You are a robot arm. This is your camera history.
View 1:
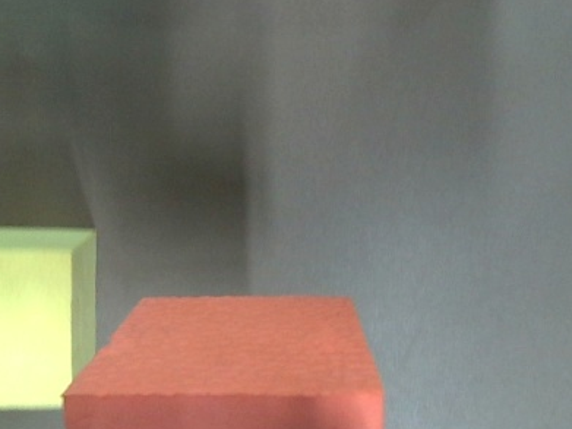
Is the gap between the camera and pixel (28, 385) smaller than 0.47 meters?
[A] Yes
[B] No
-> [A]
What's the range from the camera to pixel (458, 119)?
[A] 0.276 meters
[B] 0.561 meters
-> [A]
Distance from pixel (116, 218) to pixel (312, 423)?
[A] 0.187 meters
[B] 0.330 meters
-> [A]
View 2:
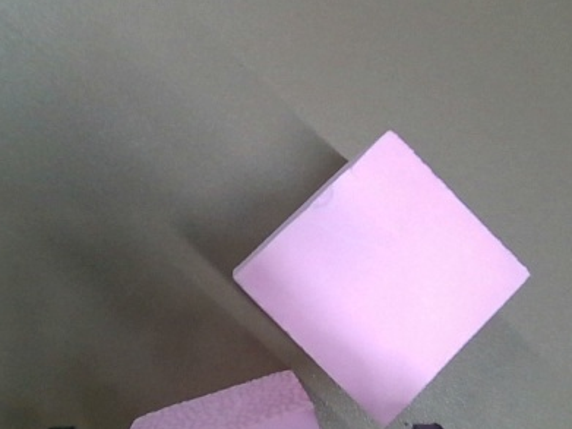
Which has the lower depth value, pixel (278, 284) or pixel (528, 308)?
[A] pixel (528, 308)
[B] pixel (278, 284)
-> [B]
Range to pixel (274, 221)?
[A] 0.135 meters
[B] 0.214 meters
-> [B]
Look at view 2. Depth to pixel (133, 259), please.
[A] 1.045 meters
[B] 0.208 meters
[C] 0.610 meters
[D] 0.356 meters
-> [B]
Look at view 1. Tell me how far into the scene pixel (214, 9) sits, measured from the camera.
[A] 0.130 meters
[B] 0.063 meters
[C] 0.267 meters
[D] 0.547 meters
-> [C]
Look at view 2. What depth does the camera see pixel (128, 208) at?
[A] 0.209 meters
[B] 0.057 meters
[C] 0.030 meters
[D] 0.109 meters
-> [A]
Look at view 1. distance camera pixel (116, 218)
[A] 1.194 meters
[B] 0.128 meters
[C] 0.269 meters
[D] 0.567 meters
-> [C]
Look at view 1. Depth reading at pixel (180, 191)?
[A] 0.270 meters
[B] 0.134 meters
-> [A]
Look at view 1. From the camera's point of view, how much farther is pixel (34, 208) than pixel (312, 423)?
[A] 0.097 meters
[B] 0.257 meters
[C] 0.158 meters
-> [C]
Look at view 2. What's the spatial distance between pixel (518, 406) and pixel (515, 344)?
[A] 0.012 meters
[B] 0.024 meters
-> [B]
